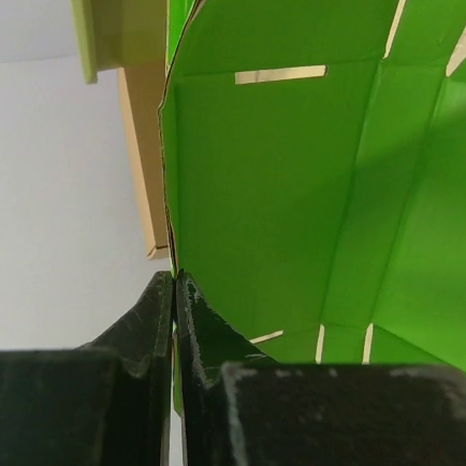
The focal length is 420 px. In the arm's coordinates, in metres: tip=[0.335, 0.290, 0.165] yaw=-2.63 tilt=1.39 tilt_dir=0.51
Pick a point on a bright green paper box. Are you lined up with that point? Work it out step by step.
Bright green paper box: pixel (340, 198)
Spot straight below the gripper: (442, 240)
Gap right in the picture ≈ -0.023 m
Gap up in the picture ≈ 0.006 m
Picture right, in the arm's axes = (cos(yaw), sin(yaw)) = (cos(-2.63), sin(-2.63)) = (-0.872, -0.490)
Picture up, in the arm's axes = (-sin(yaw), cos(yaw)) = (0.490, -0.872)
Move = gap right × picture right + gap up × picture up = -0.023 × (-0.872, -0.490) + 0.006 × (0.490, -0.872) = (0.023, 0.006) m
Target = tip + move = (0.335, 0.290) + (0.023, 0.006) = (0.358, 0.296) m
Length of the move = √(0.023² + 0.006²) = 0.024 m
Lined up (within 0.02 m)? 0.024 ≥ 0.02, so no
